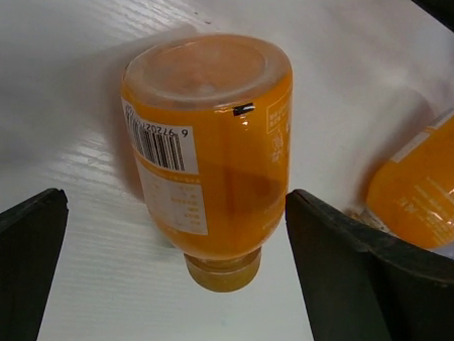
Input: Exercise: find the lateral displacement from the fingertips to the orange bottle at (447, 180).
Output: Maybe 0.154 metres to the right.
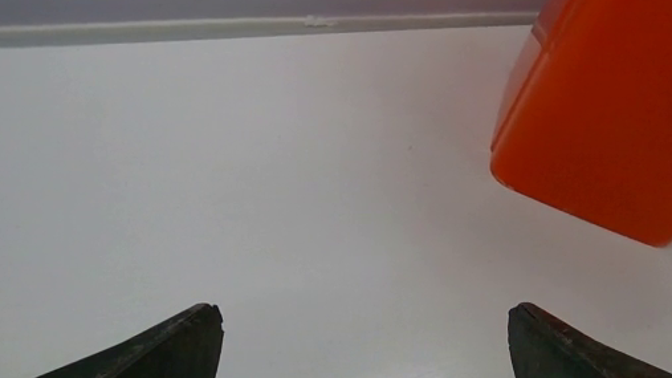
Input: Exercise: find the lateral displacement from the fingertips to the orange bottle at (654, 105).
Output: Maybe 0.238 metres to the right.
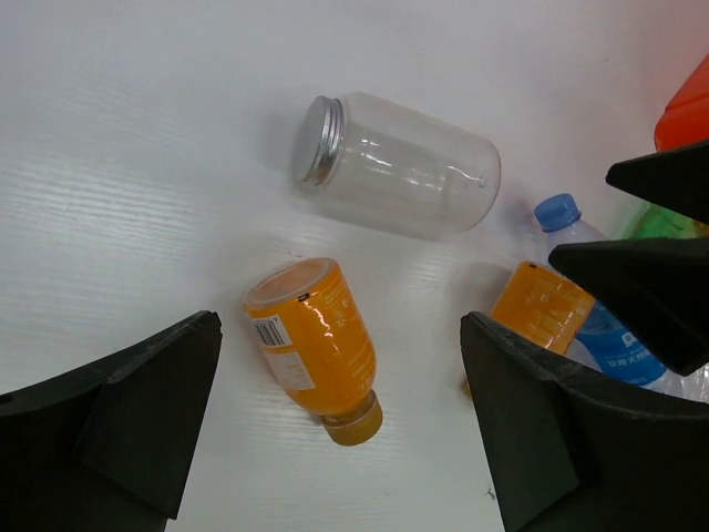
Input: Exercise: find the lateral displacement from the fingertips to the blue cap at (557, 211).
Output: Maybe 0.167 metres to the right.
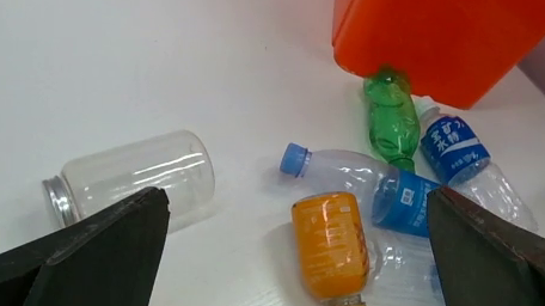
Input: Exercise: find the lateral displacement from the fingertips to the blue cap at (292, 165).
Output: Maybe 0.016 metres to the left.
